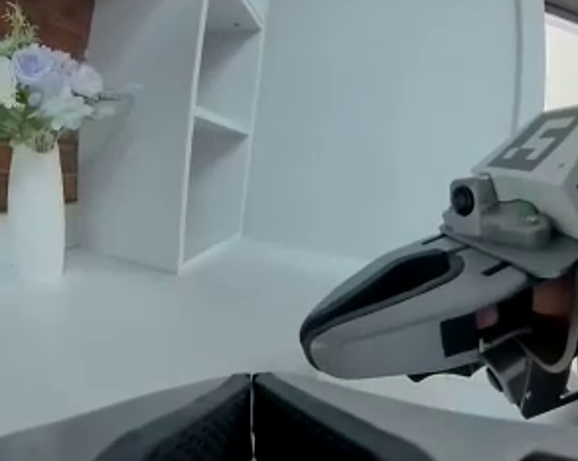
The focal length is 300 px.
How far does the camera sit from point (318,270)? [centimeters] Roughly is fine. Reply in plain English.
From where the picture was taken, point (318,270) is about 58 centimeters away.
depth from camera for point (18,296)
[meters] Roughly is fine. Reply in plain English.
From the lens, point (18,296) is about 0.27 meters away.
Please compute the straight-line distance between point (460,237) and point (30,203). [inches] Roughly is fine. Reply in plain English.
From point (460,237) to point (30,203) it is 17 inches.
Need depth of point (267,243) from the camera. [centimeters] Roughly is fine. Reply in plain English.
Looking through the camera, point (267,243) is about 71 centimeters away.
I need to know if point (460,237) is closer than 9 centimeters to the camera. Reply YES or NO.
NO
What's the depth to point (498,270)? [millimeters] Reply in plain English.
Point (498,270) appears at a camera distance of 126 millimeters.
